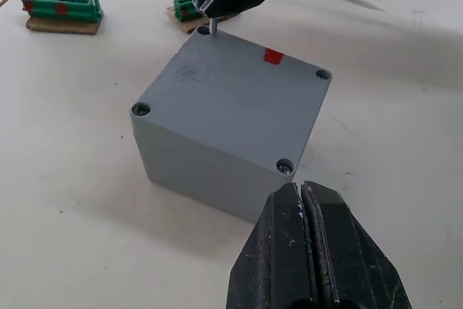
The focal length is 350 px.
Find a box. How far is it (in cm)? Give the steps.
Position in the image: (224, 119)
Edge pixels: (148, 87), (302, 152)
Size in pixels = √((302 − 148)² + (152 − 87)²) = 167 px
True size ≈ 7.3 cm
Depth = focal length × true size / size in pixels = 350 × 7.3 / 167 = 15.3 cm
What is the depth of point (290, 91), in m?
0.163
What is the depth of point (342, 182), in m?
0.208
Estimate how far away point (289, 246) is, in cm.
6.8
